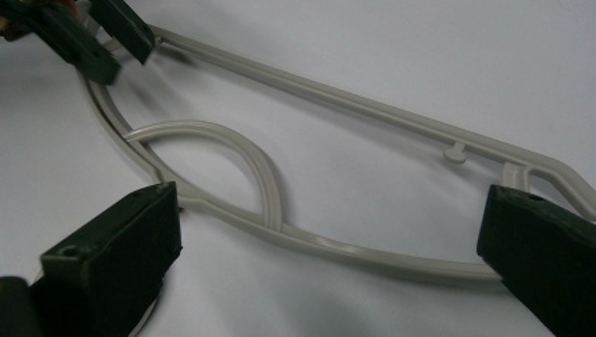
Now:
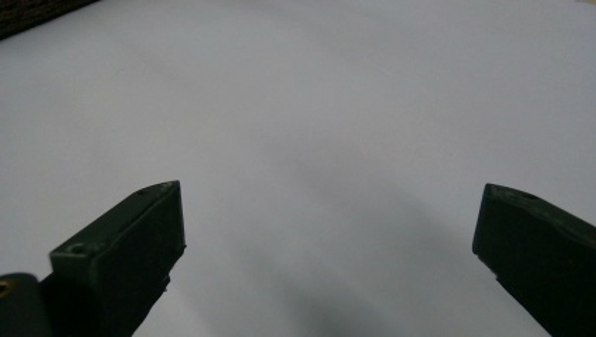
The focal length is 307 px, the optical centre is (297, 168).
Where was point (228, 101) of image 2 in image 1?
[259, 87]
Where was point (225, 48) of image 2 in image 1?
[259, 30]
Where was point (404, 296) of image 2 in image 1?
[446, 317]
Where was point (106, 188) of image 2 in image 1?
[134, 176]
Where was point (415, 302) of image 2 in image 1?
[459, 324]
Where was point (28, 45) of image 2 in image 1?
hidden
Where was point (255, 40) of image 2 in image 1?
[290, 20]
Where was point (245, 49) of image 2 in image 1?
[279, 31]
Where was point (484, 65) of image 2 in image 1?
[555, 48]
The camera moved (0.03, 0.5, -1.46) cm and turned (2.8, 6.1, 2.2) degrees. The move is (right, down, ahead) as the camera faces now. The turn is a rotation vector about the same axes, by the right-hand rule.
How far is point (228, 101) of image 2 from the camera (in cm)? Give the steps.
Match in image 1: (259, 87)
Lens distortion: small
With the camera's turn undone = (259, 87) rotated by (-2.8, -6.1, -2.2) degrees = (223, 104)
Disparity in x = 223 - 228 = -5 px, too small to triangulate
Depth by eye ≈ 22.7 cm
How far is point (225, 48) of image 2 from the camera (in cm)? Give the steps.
Match in image 1: (259, 30)
Lens distortion: small
With the camera's turn undone = (259, 30) rotated by (-2.8, -6.1, -2.2) degrees = (221, 47)
Disparity in x = 221 - 225 = -4 px, too small to triangulate
Depth by eye ≈ 26.7 cm
